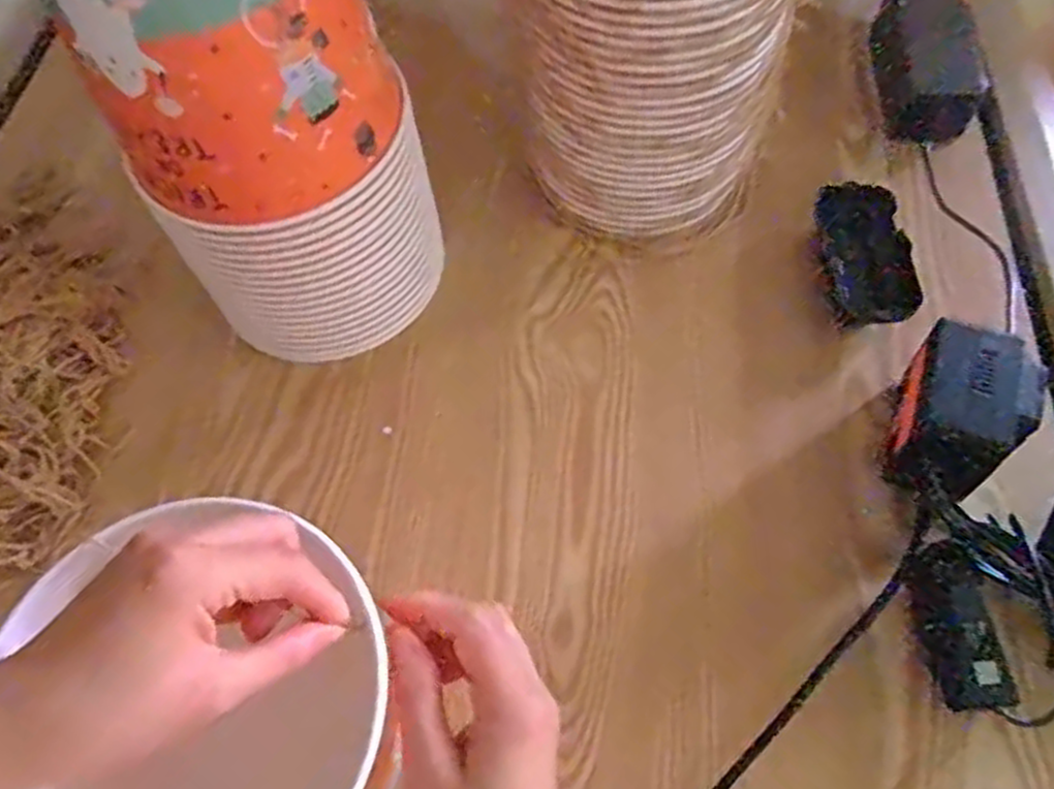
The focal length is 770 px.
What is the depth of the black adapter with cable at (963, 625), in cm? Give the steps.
Opposite edges: (932, 542), (984, 710)
Physical size ~ 9.0 cm
Size in the image = sqrt((984 - 932)**2 + (710 - 542)**2) = 176 px
Distance from the camera = focal length * physical size / size in the image = 770 * 9.0 / 176 = 39.4 cm
